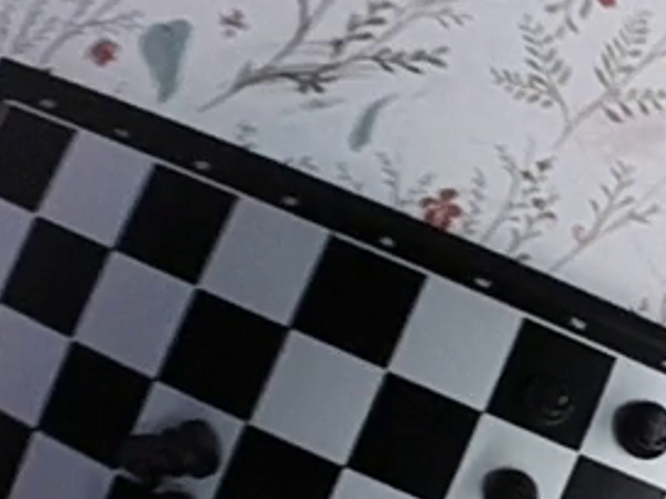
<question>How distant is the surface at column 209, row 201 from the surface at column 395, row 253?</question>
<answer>About 0.061 m, straight-line.</answer>
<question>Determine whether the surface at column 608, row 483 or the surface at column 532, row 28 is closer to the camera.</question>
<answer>The surface at column 608, row 483 is nearer the lens.</answer>
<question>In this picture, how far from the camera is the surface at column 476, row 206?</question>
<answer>I'd say 0.272 m.</answer>
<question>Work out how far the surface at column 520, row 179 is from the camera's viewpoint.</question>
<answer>Somewhere near 0.273 m.</answer>
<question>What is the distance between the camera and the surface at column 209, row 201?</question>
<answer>Close to 0.265 m.</answer>
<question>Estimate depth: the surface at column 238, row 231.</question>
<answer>It's 0.262 m away.</answer>
